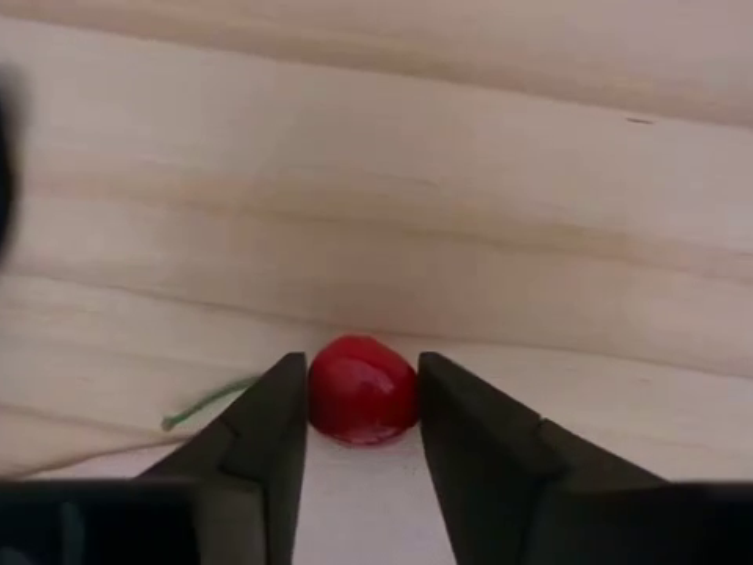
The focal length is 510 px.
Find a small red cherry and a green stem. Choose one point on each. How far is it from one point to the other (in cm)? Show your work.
Small red cherry: pixel (361, 390), depth ≈ 10.0 cm
Green stem: pixel (196, 407), depth ≈ 12.9 cm
Offset in the image plane ≈ 4.1 cm
Depth offset = 12.9 - 10.0 = 2.9 cm
Straight-line distance = sqrt(offset in the image plane^2 + depth offset^2) = sqrt(4.1^2 + 2.9^2) = 5.0 cm
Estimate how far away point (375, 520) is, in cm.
13.1
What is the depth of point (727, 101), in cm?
9.8
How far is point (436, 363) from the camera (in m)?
0.100
